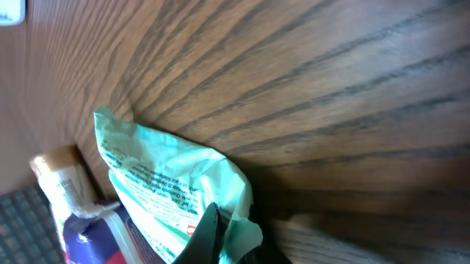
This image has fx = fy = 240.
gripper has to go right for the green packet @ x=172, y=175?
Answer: No.
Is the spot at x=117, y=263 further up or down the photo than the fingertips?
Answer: Down.
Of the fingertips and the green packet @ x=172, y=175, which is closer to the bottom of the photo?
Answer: The fingertips.
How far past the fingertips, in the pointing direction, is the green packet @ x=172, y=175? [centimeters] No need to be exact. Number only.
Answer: 2
